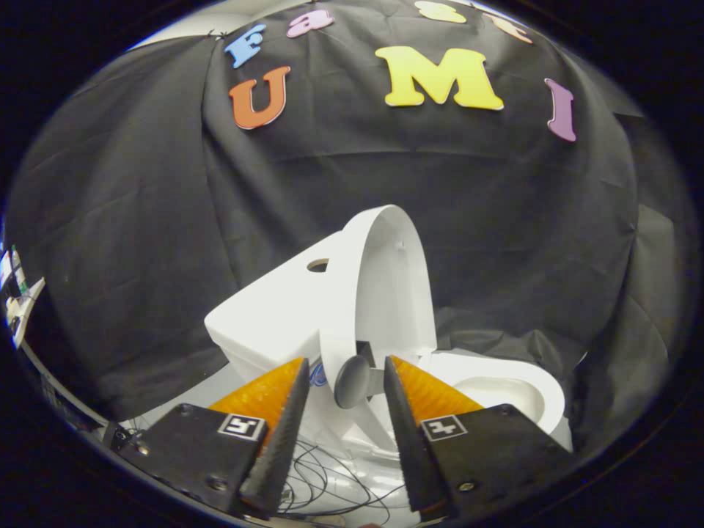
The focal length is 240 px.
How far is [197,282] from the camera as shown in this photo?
952 millimetres

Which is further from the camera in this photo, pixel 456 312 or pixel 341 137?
pixel 456 312

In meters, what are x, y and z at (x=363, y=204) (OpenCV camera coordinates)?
(0.043, -0.258, 0.877)

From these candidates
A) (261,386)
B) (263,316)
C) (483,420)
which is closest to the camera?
(483,420)

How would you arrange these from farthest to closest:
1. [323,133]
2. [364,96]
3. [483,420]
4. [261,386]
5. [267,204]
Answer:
[267,204]
[323,133]
[364,96]
[261,386]
[483,420]

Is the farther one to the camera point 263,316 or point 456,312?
point 456,312

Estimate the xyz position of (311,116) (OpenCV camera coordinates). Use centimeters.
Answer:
(-15.3, -63.7, 71.2)

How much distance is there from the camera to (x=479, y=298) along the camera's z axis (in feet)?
3.122

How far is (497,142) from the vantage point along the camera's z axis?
570 mm

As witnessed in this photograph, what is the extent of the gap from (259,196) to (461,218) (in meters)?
0.839

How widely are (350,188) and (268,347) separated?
0.788 meters

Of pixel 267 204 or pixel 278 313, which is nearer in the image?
pixel 278 313

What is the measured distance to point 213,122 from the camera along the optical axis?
720mm

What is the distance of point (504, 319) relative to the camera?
37.12 inches

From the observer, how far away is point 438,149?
0.666 meters

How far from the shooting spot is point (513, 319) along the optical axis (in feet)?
2.997

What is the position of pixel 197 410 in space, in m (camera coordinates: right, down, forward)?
(-0.063, 0.068, 0.061)

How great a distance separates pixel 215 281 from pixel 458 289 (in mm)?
1170

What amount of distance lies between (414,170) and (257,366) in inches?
31.29

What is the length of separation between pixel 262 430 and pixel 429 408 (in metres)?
0.071

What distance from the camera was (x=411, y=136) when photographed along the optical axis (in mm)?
667

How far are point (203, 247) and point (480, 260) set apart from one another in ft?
4.030

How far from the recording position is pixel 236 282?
119.1 centimetres
